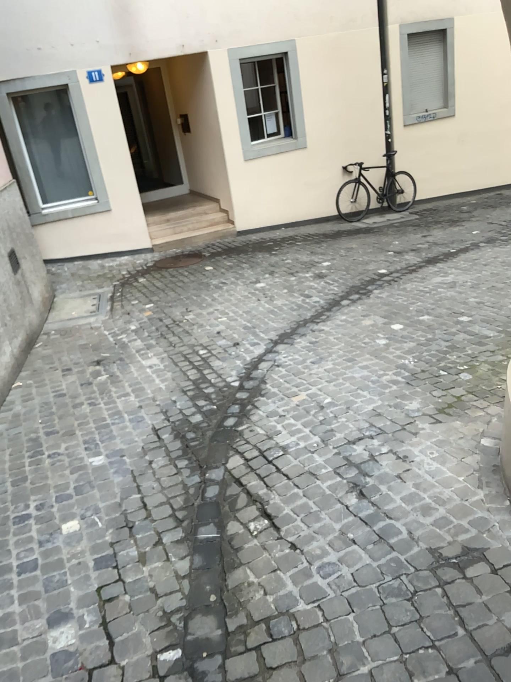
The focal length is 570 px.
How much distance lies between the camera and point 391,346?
429 cm

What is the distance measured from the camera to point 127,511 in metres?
2.76

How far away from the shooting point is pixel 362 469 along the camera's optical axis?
275cm

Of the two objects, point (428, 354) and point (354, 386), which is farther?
point (428, 354)

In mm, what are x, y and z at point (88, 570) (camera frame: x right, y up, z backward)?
(-697, -989, -2393)

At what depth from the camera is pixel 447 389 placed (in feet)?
11.5

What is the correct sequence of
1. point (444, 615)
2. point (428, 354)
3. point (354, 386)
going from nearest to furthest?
point (444, 615) → point (354, 386) → point (428, 354)

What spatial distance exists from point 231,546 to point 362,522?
1.83ft

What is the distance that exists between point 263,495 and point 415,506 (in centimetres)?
70

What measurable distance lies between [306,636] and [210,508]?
91cm

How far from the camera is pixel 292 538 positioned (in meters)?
2.38

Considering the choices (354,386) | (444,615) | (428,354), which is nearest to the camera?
(444,615)

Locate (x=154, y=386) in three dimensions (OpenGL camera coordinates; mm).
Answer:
(-725, -382, -4148)

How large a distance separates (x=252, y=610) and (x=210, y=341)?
3.01 m

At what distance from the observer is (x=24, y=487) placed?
3.07 m

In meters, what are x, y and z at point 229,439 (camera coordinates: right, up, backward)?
(-0.15, -0.61, -3.30)

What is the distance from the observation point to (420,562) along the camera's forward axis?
6.93 ft

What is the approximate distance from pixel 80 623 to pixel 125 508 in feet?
2.28

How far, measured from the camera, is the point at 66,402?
4066mm

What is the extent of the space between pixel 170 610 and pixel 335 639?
638 mm

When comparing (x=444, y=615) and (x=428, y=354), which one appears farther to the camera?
(x=428, y=354)

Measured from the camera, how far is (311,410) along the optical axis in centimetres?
344
